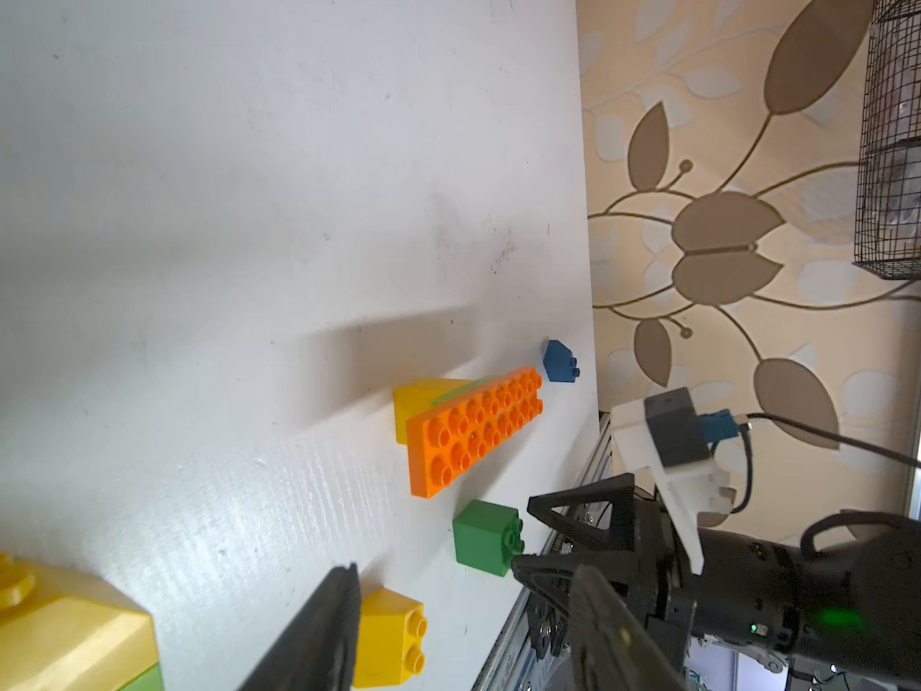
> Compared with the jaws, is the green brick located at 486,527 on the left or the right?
right
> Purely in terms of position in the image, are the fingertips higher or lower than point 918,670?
higher
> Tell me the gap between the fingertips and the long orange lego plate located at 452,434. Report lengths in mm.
approx. 94 millimeters
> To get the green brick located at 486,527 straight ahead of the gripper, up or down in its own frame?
down
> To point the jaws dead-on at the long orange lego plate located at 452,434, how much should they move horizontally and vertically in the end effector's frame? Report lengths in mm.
6 millimeters to the left and 27 millimeters down
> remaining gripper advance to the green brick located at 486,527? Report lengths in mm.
approx. 144 millimeters
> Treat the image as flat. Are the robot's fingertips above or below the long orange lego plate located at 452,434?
below
